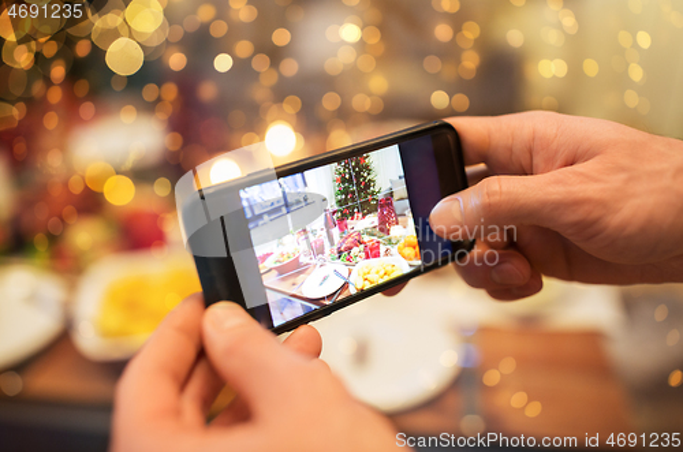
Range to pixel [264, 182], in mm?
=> about 165mm
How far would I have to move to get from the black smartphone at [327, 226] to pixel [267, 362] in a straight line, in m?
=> about 0.071m
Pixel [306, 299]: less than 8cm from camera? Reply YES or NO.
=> NO
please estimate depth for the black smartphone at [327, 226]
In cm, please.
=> about 17.6cm
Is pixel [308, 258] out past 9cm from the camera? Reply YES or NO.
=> YES
